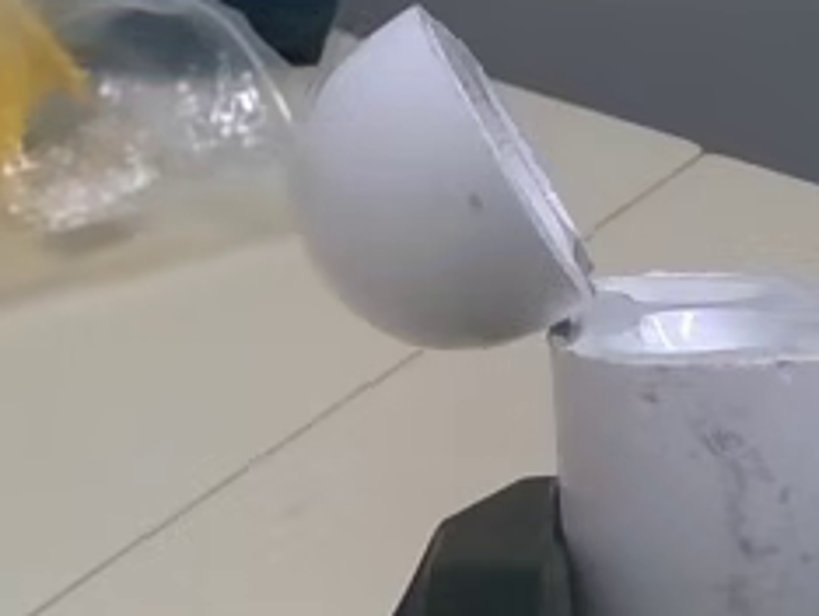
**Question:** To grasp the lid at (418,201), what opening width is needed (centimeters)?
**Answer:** 1.6 cm

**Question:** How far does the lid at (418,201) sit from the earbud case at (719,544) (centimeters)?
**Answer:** 2.9 cm

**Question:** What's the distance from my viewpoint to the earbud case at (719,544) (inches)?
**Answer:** 3.1 in

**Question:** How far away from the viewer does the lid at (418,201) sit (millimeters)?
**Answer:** 88 mm

